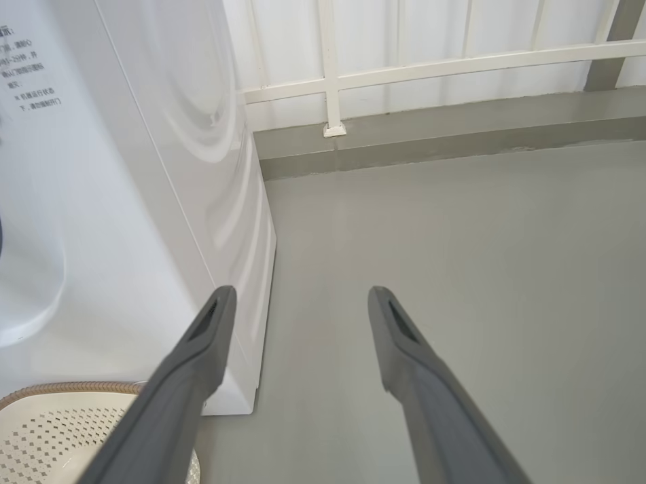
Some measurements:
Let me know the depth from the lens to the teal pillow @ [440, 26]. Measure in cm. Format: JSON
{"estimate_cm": null}
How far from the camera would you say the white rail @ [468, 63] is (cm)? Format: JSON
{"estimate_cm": 114.7}
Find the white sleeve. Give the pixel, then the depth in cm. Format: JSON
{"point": null, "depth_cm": null}
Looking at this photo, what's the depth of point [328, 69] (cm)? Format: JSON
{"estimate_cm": 112.5}
